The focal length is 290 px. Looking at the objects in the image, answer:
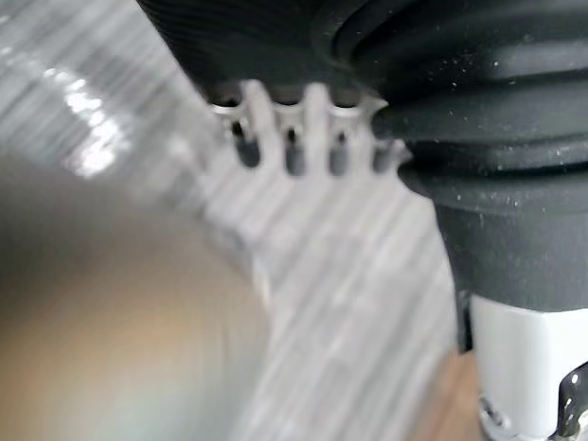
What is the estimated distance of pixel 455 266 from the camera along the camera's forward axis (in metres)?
0.079

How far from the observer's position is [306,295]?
0.644 m

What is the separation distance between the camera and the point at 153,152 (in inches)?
21.15

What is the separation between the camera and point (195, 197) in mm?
558

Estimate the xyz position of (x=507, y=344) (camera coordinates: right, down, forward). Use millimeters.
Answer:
(59, 34, 76)

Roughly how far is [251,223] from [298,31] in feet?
1.753

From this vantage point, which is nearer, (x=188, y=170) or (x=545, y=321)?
(x=545, y=321)

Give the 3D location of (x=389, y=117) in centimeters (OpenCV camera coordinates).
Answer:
(2.2, -2.4, 6.7)

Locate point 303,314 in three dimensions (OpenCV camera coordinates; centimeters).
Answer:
(2.3, 21.4, 64.2)

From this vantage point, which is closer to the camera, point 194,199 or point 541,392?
point 541,392

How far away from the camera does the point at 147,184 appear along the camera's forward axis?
53.3cm

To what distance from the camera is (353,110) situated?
3.97 inches

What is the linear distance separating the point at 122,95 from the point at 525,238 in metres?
0.621

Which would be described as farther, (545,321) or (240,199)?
(240,199)

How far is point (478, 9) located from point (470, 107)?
14 mm

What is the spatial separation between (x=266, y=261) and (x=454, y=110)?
570mm

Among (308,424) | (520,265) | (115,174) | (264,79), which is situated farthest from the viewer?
(308,424)

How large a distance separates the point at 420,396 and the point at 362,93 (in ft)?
3.151

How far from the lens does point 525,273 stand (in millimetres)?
63

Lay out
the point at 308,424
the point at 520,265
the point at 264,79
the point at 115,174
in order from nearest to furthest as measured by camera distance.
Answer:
the point at 520,265 → the point at 264,79 → the point at 115,174 → the point at 308,424

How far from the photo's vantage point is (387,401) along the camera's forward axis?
751mm

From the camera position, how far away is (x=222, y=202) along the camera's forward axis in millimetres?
575
